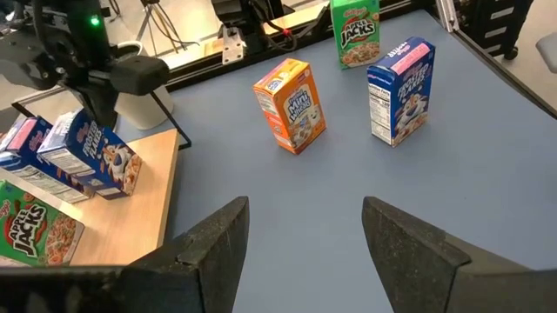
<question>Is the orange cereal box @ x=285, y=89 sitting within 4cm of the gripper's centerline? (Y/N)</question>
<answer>Y</answer>
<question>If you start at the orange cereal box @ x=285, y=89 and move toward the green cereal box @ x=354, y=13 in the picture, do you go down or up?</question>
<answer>up</answer>
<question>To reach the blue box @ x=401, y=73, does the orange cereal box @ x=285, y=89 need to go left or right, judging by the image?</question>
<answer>right</answer>
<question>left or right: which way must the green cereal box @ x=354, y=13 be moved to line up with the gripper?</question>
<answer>left</answer>
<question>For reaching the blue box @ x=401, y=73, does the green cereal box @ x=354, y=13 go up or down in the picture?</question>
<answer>down</answer>
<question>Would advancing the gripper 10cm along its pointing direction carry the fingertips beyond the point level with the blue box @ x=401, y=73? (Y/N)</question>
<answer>N</answer>
